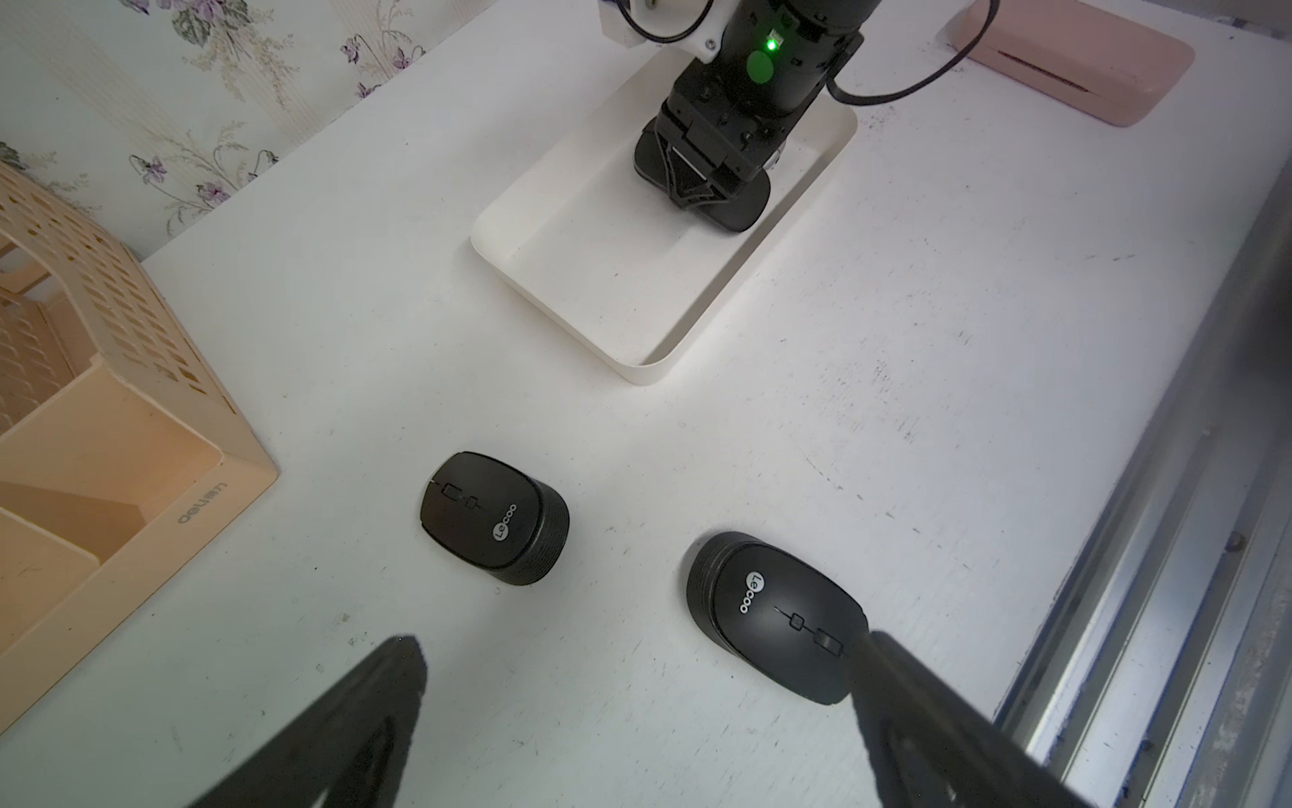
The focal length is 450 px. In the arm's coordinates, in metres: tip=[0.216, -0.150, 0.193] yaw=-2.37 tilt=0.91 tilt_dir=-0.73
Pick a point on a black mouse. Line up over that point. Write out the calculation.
Black mouse: at (764, 604)
Going straight down, the gripper lands at: (670, 634)
Error right in the image: about 0.051 m
Error up in the image: about 0.013 m
Image right, in the arm's axes = (cos(yaw), sin(yaw)) = (cos(-2.37), sin(-2.37)) = (-0.717, -0.697)
Image up, in the arm's axes = (-sin(yaw), cos(yaw)) = (0.697, -0.717)
Move = error right * image right + error up * image up = 0.051 * (-0.717, -0.697) + 0.013 * (0.697, -0.717) = (-0.028, -0.045) m
Target = tip + move = (0.216, -0.150) + (-0.028, -0.045) = (0.188, -0.195) m
Distance to move = sqrt((-0.028)^2 + (-0.045)^2) = 0.053 m
Lined up to begin with (within 0.02 m)? 0.053 >= 0.02, so no
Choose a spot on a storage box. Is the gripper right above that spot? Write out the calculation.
Storage box: at (136, 464)
Going straight down, the gripper lands at: (670, 634)
Error right in the image: about -0.346 m
Error up in the image: about 0.097 m
Image right, in the arm's axes = (cos(yaw), sin(yaw)) = (cos(-2.37), sin(-2.37)) = (-0.717, -0.697)
Image up, in the arm's axes = (-sin(yaw), cos(yaw)) = (0.697, -0.717)
Move = error right * image right + error up * image up = -0.346 * (-0.717, -0.697) + 0.097 * (0.697, -0.717) = (0.316, 0.172) m
Target = tip + move = (0.216, -0.150) + (0.316, 0.172) = (0.532, 0.022) m
Distance to move = sqrt(0.316^2 + 0.172^2) = 0.360 m
Lined up (within 0.02 m)? 0.360 >= 0.02, so no
